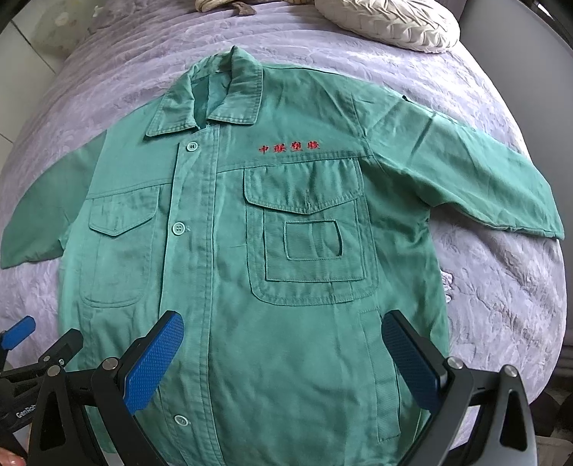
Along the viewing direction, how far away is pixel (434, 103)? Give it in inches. about 10.5 in
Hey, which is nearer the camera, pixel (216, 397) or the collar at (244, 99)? pixel (216, 397)
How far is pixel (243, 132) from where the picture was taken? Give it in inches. about 10.1 in
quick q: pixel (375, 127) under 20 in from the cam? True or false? true
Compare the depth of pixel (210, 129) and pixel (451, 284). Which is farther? pixel (210, 129)
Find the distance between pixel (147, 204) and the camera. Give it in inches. about 9.2 in
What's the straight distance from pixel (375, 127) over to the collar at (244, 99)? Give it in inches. about 6.6 in
